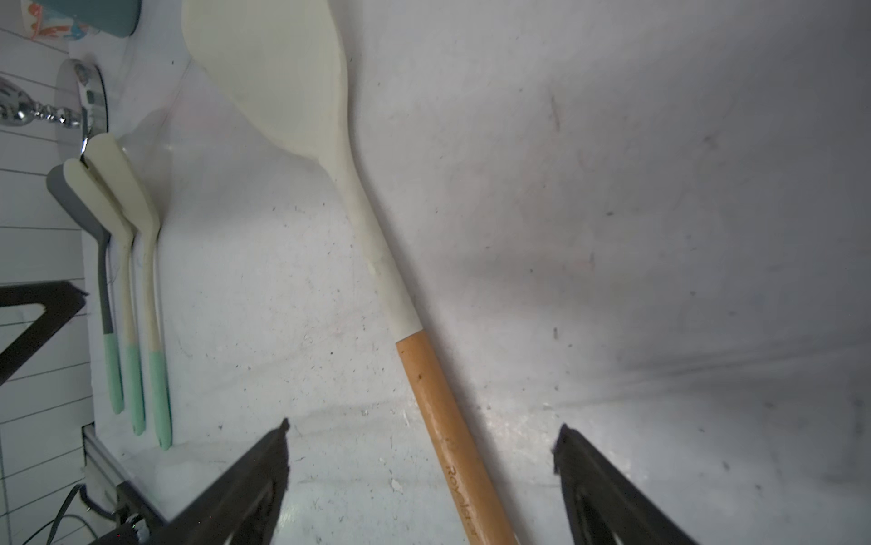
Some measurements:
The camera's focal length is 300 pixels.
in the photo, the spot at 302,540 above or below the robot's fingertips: below
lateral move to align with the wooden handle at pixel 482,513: 0.026 m right
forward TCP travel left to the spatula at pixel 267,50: 0.159 m
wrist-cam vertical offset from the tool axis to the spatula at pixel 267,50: 0.118 m up
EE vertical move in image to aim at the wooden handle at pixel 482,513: down
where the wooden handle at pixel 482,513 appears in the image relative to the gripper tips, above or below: below
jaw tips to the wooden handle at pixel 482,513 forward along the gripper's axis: 0.016 m
